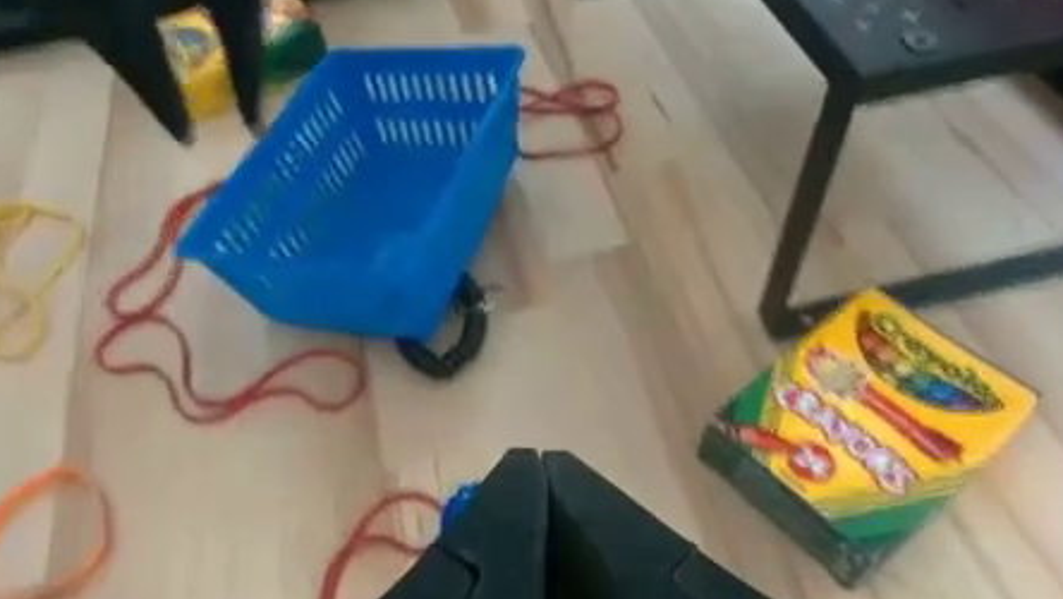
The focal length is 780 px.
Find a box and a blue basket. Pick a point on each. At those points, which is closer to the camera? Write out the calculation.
Box: at (853, 437), depth ≈ 27.4 cm
Blue basket: at (336, 231), depth ≈ 40.1 cm
Depths: 27.4 < 40.1
Closer: box
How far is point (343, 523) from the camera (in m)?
0.304
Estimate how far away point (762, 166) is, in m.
0.400
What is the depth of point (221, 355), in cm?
36.0
